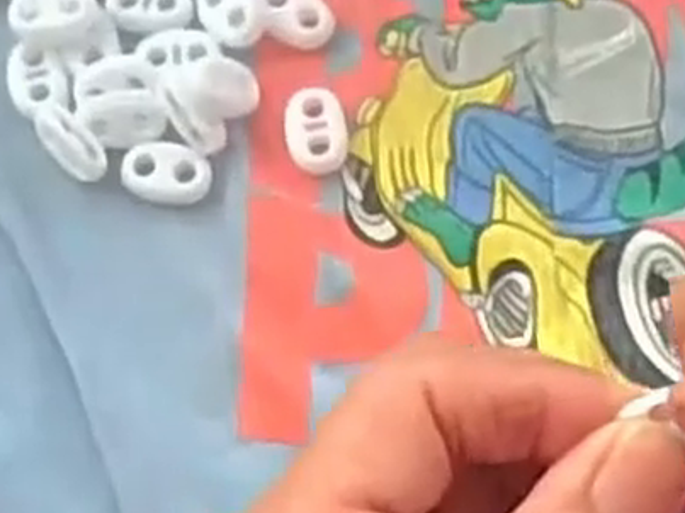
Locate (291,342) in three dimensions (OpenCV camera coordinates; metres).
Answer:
(-0.012, 0.020, 0.309)

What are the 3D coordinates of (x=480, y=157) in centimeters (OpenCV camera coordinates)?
(3.4, -2.5, 32.6)

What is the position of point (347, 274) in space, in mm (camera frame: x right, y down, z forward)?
(1, 4, 316)

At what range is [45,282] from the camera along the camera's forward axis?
31.6 centimetres

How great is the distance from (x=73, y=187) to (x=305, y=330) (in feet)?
0.228

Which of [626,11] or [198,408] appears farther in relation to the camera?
[626,11]

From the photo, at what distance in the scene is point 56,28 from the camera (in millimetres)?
329

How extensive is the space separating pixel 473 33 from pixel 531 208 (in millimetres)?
50

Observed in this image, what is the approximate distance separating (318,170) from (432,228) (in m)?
0.032

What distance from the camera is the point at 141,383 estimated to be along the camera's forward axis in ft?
1.007

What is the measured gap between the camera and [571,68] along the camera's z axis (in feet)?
1.090

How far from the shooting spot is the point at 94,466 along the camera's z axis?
30.1cm

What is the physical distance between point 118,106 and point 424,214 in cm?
8.1

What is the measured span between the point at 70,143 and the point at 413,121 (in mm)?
86

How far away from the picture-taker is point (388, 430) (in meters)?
0.204

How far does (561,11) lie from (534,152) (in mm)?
41

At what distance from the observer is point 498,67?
1.094 feet

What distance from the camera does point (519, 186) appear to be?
32.2cm

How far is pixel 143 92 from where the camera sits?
32.4cm
